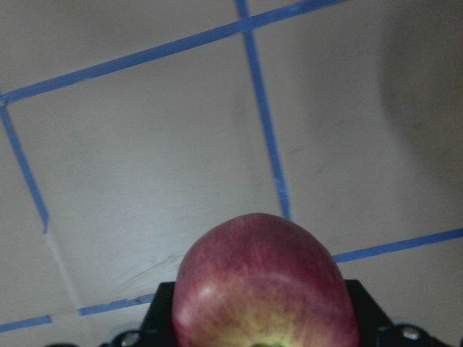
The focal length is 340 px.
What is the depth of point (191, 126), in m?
0.314
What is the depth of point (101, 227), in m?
0.346
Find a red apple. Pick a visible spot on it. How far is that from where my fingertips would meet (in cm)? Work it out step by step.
Where the fingertips would meet: at (257, 294), depth: about 16.0 cm
Red apple: at (259, 283), depth: about 12.4 cm
Forward = object depth - fingertip depth = 12.4 - 16.0 = -3.6 cm
Right of the fingertips: about -0.2 cm
Down from the fingertips: about -1.7 cm
Total distance = sqrt(forward^2 + right^2 + down^2) = sqrt((-3.6)^2 + (-0.2)^2 + (-1.7)^2) = 4.0 cm
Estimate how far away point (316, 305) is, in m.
0.123
